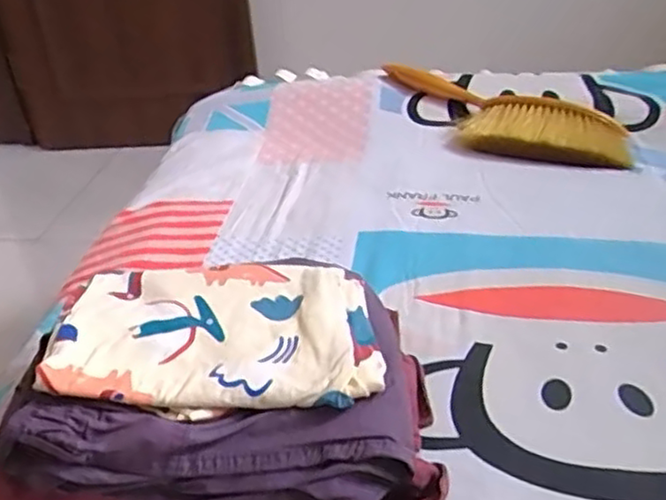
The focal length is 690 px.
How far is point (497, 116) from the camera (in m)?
0.966
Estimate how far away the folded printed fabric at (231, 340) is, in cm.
50.6
